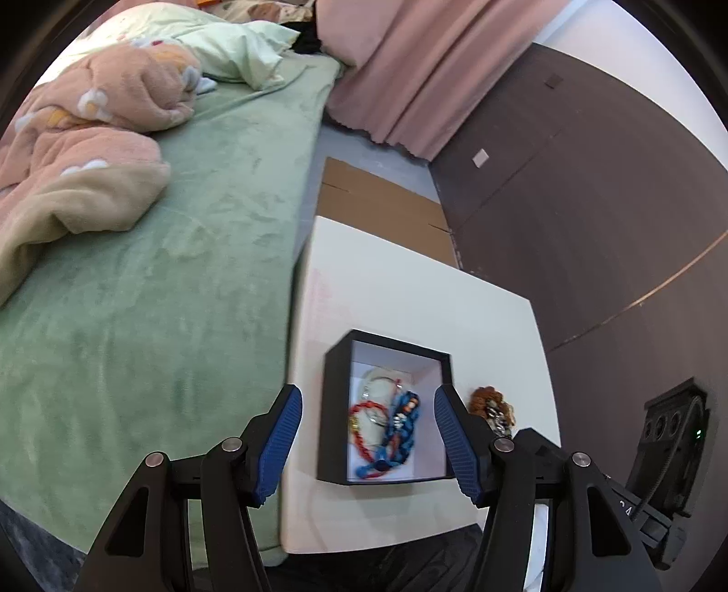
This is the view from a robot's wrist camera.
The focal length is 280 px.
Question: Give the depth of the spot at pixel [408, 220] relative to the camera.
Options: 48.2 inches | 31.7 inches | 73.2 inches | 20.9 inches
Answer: 48.2 inches

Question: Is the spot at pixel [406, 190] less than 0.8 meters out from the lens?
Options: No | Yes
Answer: No

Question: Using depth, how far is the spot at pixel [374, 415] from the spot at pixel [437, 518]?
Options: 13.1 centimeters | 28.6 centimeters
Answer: 13.1 centimeters

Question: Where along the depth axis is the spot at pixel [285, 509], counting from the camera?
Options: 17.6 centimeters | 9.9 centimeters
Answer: 17.6 centimeters

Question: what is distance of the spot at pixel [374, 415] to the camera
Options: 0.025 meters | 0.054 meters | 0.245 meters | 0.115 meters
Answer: 0.245 meters

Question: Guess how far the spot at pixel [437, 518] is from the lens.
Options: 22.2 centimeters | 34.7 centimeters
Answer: 22.2 centimeters

